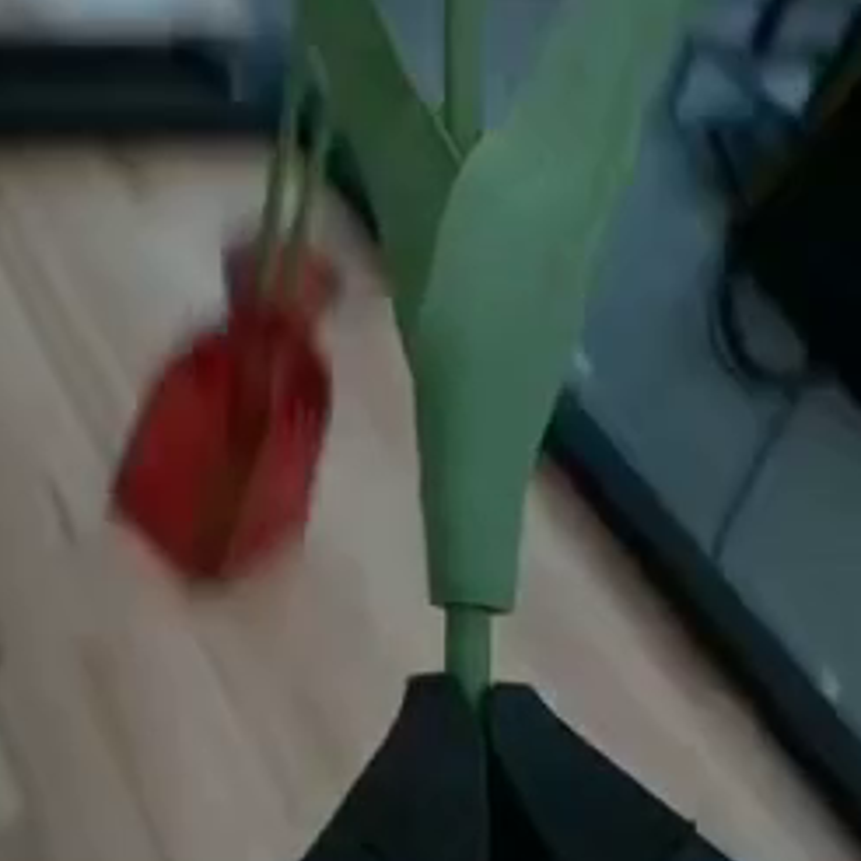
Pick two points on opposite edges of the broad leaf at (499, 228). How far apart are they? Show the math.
Actual size: about 2.0 cm
Opposite edges: (447, 212), (594, 258)
Size in pixels = sqrt((594 - 447)^2 + (258 - 212)^2) = 154 px
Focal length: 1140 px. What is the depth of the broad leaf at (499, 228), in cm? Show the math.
Distance from the camera = focal length * actual size / size in pixels = 1140 * 2.0 / 154 = 14.8 cm
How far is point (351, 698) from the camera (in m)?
0.35
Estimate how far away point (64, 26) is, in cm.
53.3
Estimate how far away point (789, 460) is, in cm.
194.8
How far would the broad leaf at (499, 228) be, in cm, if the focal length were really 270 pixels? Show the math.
Distance from the camera = focal length * actual size / size in pixels = 270 * 2.0 / 154 = 3.5 cm
